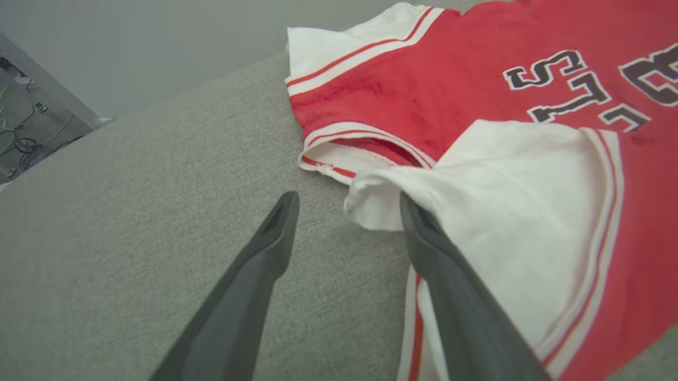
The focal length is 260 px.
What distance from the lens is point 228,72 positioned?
1.611ft

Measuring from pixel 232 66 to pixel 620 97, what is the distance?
20.93 inches

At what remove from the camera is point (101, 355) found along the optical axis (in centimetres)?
12.7

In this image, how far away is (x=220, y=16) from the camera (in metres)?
0.419

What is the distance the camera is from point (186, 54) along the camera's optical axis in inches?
17.45

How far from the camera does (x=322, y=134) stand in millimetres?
155

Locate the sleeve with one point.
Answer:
[519,211]

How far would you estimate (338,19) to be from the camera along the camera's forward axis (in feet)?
1.605

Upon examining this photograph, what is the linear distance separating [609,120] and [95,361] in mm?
322

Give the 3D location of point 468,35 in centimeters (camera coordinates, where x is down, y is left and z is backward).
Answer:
(-11.9, -10.7, -20.8)

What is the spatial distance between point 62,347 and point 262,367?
0.123 meters

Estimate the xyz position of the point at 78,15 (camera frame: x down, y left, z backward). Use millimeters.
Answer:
(-240, 376, -347)

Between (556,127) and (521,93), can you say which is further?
(521,93)

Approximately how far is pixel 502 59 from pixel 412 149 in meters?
0.118

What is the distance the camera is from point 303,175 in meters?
0.165

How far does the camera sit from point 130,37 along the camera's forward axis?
39.4cm

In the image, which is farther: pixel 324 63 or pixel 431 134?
pixel 324 63
